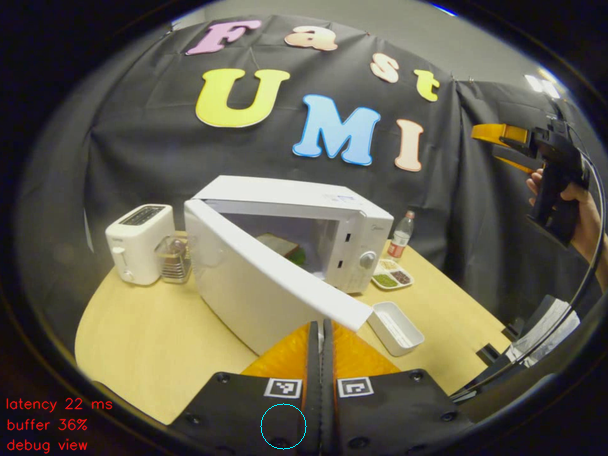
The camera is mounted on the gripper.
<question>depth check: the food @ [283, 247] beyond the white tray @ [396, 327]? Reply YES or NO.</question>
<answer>YES</answer>
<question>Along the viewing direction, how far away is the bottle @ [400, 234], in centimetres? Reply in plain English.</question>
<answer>Roughly 69.7 cm.</answer>
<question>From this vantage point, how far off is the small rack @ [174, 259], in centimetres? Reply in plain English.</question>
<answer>The small rack @ [174, 259] sits about 45.3 cm away.</answer>
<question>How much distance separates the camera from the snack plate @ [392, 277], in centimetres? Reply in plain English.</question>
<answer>The camera is 63.5 cm from the snack plate @ [392, 277].</answer>
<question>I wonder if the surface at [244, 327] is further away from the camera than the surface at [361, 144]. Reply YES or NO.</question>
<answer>NO</answer>
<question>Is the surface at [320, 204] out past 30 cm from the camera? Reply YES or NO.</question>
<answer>YES</answer>
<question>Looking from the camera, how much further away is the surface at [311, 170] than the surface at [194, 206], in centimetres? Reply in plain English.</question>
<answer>That's about 48.8 cm.</answer>
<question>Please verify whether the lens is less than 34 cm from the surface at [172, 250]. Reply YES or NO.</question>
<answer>NO</answer>
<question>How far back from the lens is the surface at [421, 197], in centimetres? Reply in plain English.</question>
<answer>About 95.2 cm.</answer>
